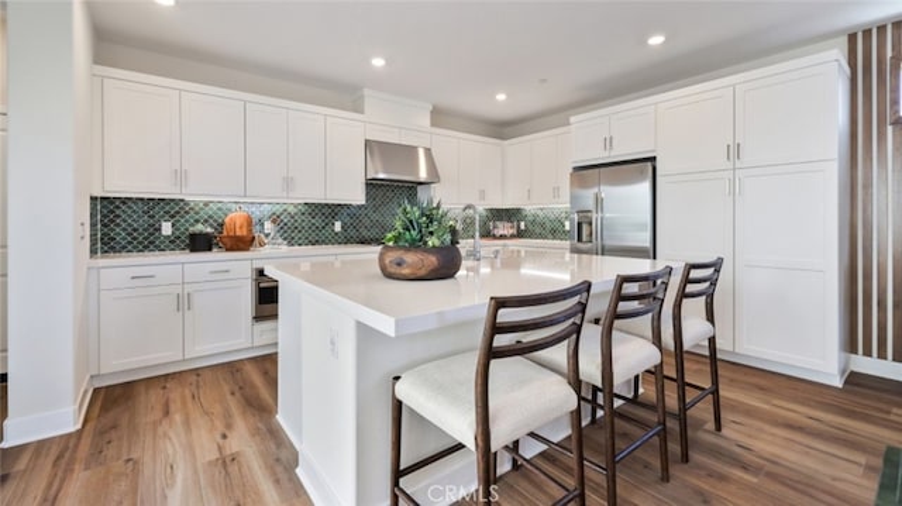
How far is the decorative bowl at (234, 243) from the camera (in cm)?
353.7
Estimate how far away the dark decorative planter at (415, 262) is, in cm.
176.7
